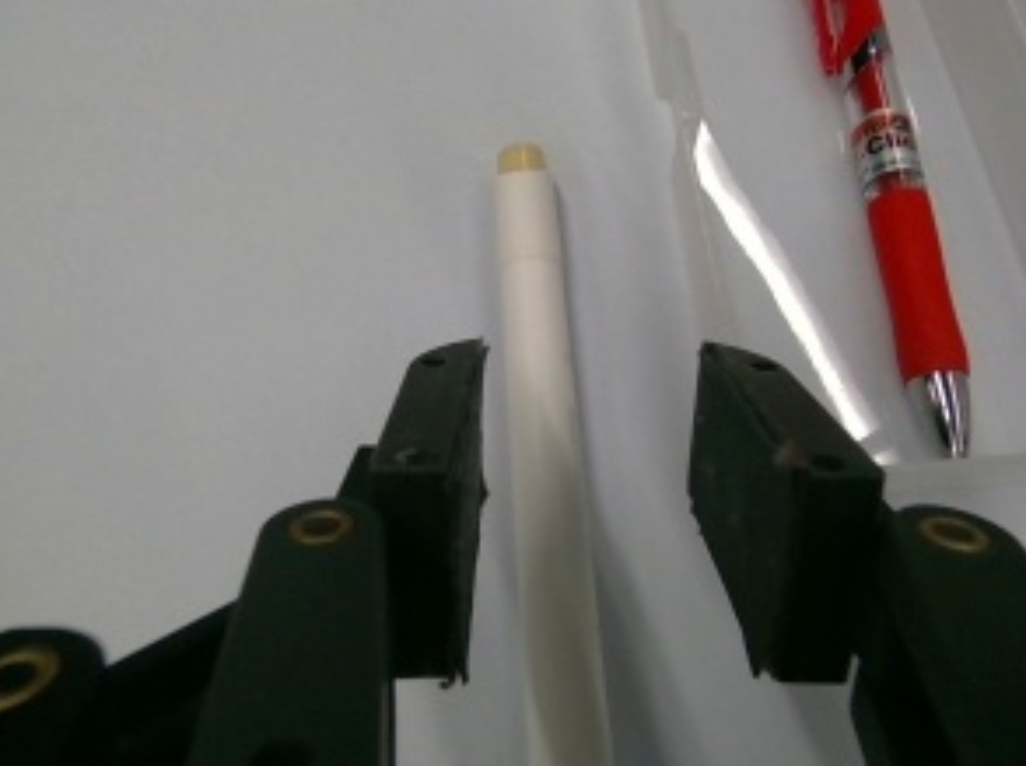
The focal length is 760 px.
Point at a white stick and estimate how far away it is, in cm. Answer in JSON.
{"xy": [562, 690], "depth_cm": 12.1}
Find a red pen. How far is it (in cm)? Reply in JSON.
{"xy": [943, 379], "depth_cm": 13.6}
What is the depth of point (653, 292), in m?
0.15
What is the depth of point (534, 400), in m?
0.14
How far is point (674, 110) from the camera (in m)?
0.17
